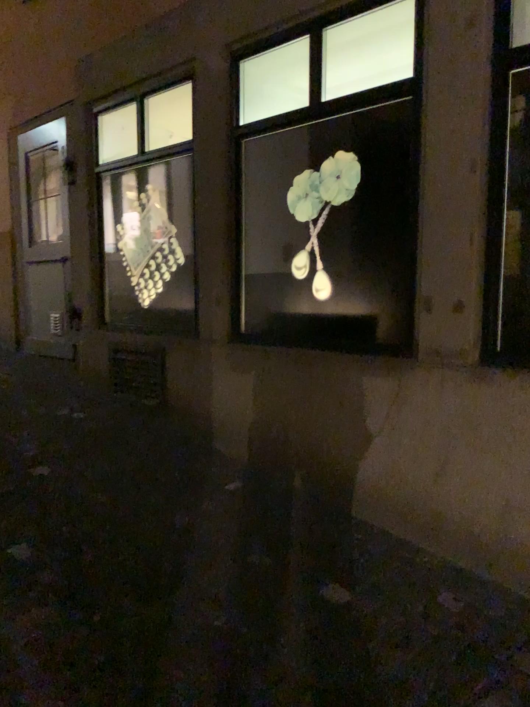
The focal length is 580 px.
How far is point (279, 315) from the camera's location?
317 cm

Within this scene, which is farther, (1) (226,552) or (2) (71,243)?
(2) (71,243)

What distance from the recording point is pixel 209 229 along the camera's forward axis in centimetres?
346

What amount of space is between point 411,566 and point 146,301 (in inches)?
98.1

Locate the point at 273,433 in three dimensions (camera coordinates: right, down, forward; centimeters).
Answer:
(5, 47, 314)

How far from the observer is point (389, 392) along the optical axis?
263 centimetres

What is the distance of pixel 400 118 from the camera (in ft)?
8.61

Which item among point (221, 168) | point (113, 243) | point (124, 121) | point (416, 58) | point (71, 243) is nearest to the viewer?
point (416, 58)

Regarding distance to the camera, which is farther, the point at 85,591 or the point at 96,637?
the point at 85,591

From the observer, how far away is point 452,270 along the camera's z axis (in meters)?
2.43

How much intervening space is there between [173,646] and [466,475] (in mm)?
1311

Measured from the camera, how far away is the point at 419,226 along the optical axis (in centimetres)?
251

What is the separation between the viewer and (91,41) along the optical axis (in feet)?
13.7

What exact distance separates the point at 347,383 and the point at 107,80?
286cm

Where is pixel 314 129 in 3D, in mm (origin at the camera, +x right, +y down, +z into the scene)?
(267, -1132, 3068)

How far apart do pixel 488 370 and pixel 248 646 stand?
136 cm

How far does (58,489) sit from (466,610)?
6.32ft

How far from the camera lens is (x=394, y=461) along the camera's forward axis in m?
2.63

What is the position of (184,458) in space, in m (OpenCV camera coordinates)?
(-0.45, 0.65, 3.36)

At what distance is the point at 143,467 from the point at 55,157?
2784 mm

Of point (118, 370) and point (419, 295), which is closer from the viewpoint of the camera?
point (419, 295)

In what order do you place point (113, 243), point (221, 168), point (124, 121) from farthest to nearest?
1. point (113, 243)
2. point (124, 121)
3. point (221, 168)

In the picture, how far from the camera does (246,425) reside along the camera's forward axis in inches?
129
